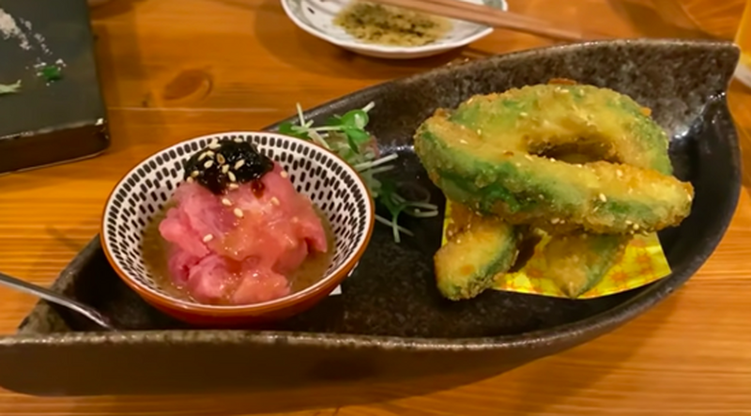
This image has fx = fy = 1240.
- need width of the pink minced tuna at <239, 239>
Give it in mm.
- 56 mm
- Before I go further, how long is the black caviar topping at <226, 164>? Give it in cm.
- 3.2 cm
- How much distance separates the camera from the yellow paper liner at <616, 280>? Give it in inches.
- 19.1 in
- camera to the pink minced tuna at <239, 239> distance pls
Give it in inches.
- 17.5 in
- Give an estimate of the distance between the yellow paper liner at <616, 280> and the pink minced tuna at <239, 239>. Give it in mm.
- 150 mm
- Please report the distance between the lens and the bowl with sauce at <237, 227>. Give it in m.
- 0.448 m
